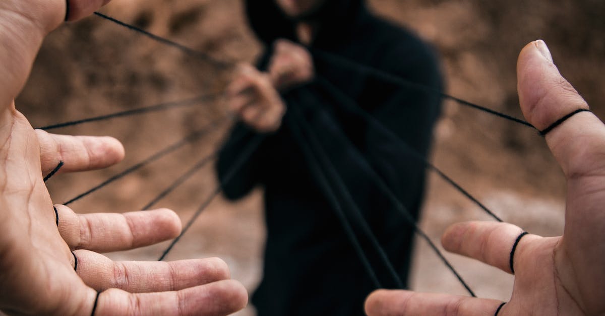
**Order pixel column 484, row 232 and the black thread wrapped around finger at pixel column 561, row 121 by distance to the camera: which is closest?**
The black thread wrapped around finger at pixel column 561, row 121

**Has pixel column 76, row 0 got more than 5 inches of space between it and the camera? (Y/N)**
Y

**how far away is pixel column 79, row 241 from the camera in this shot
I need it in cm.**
24.1 centimetres

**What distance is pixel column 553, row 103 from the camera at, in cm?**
20.6 centimetres

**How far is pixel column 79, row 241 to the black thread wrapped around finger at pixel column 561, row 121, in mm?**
224 millimetres

